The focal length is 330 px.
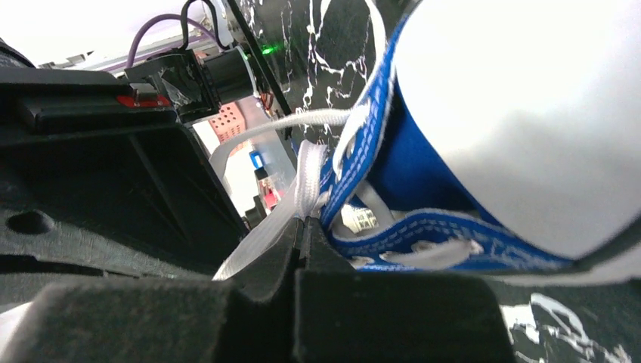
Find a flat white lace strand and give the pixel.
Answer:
(260,235)

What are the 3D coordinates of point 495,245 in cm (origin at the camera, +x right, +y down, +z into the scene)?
(4.5, 1.6, 8.4)

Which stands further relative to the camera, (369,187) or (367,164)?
(369,187)

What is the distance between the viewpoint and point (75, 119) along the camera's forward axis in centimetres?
10.8

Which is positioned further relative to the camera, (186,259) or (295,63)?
(295,63)

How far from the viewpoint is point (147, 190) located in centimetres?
12.1

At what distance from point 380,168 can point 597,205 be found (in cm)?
6.1

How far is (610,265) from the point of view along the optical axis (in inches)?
2.59

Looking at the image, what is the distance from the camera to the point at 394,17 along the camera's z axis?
0.142 meters

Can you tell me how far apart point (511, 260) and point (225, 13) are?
48.1 centimetres

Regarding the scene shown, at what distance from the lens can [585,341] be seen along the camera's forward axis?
119 mm

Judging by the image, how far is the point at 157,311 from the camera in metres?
0.032

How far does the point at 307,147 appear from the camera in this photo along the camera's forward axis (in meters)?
0.147

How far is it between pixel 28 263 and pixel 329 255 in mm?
93

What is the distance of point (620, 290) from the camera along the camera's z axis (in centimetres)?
9.9

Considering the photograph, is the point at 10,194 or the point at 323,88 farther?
the point at 323,88

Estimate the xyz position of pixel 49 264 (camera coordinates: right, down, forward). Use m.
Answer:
(-0.086, 0.025, 0.102)

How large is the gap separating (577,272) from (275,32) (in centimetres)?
29.8
